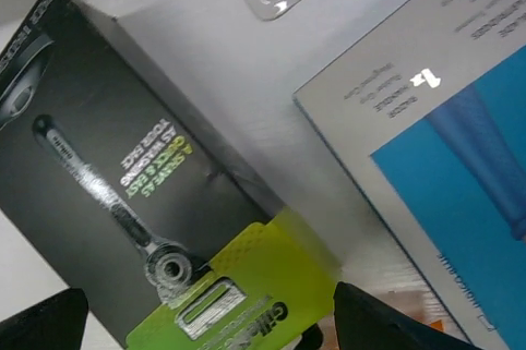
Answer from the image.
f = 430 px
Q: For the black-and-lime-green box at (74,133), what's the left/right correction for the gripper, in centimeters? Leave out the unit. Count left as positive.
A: +6.0
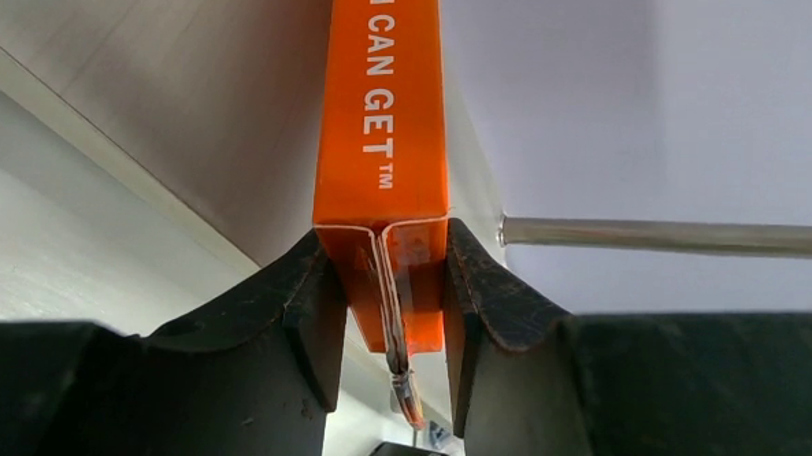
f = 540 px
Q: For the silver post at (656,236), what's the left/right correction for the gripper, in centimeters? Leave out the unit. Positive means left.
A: -20.1
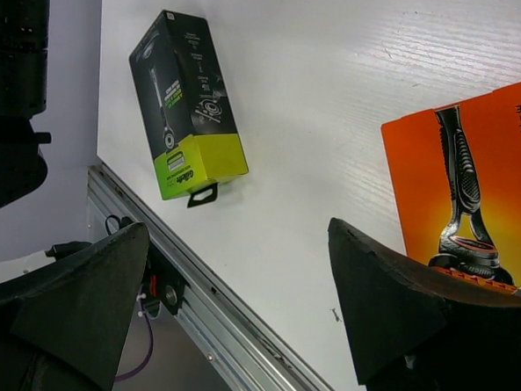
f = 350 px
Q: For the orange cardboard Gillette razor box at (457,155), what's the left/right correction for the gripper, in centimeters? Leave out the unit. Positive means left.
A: -12.3
